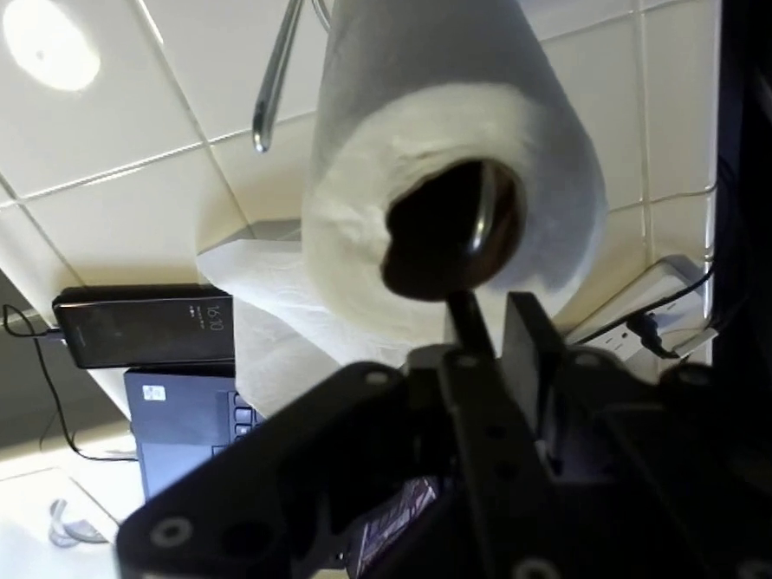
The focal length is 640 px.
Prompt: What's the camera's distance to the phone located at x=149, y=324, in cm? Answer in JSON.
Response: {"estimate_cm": 54.2}

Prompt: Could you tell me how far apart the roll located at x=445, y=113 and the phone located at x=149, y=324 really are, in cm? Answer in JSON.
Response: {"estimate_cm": 45.2}

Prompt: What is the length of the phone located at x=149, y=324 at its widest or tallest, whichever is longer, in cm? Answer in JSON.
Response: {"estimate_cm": 14.4}

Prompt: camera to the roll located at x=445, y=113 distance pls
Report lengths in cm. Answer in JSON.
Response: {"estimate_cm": 15.1}

